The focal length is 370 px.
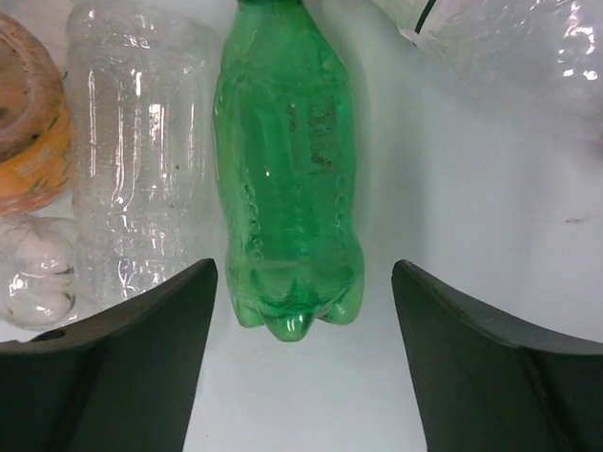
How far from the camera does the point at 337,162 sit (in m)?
0.144

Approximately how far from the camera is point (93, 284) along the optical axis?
17.8cm

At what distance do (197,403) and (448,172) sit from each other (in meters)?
0.200

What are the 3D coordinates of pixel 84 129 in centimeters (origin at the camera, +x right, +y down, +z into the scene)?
(-8.9, -4.0, 15.3)

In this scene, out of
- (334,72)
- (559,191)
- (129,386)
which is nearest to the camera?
(129,386)

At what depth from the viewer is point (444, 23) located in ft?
0.396

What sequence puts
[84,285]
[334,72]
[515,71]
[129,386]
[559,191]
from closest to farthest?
[129,386] < [515,71] < [334,72] < [559,191] < [84,285]

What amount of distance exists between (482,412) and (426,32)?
0.399ft

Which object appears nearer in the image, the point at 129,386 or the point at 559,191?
the point at 129,386

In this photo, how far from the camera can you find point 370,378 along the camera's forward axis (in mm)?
200

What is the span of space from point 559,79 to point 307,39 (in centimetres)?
8.7

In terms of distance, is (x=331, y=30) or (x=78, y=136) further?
(x=331, y=30)

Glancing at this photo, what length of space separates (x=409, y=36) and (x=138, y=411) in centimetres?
15.1

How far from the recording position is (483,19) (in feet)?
0.374

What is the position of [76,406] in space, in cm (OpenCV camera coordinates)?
(-3.9, 3.1, 6.4)

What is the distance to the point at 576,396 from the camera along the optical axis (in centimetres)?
5.0

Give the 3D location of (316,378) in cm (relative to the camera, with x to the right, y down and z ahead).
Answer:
(0.8, 8.5, 20.8)

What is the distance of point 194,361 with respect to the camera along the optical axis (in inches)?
4.89

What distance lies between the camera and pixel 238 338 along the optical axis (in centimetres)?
21.6

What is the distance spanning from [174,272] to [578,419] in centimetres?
15.4

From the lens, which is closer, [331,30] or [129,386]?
[129,386]

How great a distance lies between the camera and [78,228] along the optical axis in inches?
6.37

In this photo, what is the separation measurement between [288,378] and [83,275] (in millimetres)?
121
